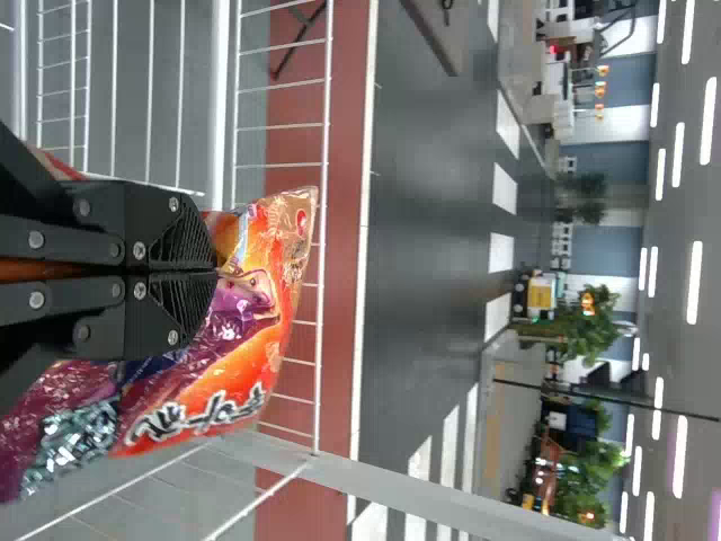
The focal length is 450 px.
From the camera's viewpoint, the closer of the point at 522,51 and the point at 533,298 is the point at 522,51.
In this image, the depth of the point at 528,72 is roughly 5.32 meters.
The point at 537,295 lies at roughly 6.15 meters from the camera.
